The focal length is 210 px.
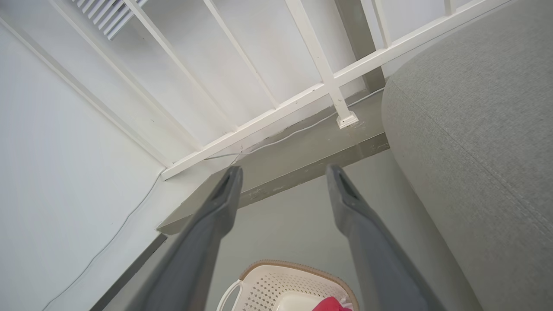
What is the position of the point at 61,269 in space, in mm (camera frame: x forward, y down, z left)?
(823, 469, 883)

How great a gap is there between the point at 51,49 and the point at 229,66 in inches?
24.40

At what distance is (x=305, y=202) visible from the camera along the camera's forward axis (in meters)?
0.729

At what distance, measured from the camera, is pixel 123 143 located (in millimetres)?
882

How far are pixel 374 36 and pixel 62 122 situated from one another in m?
1.205

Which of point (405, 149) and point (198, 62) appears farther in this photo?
point (198, 62)

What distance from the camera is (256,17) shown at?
2.557 ft

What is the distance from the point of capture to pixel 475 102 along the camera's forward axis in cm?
24.2

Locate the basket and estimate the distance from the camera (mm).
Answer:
(285, 282), 491 mm

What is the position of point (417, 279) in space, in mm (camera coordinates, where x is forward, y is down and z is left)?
(58, 34, -39)

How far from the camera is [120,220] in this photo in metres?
0.929

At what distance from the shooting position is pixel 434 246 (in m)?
0.440

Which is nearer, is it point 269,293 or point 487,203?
point 487,203

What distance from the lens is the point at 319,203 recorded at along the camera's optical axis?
27.34 inches

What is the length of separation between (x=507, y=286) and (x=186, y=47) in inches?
41.20

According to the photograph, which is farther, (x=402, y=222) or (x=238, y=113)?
(x=238, y=113)

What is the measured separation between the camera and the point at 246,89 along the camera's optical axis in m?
0.955

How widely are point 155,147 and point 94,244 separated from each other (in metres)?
0.486
